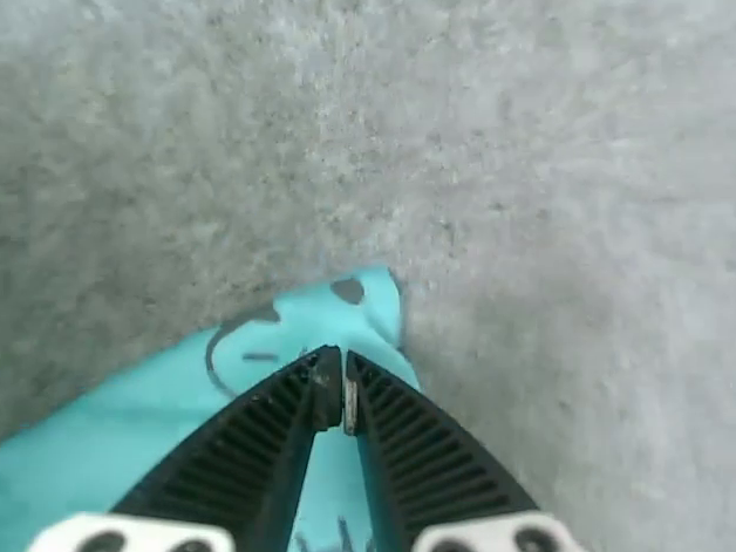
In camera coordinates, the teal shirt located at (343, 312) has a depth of 146 mm.
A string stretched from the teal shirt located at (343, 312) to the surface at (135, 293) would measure 58 mm.
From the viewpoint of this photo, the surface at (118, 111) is 140 mm away.
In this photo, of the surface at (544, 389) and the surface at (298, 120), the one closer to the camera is the surface at (298, 120).
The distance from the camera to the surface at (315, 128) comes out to 152 mm.
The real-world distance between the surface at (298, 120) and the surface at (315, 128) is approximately 5 mm.
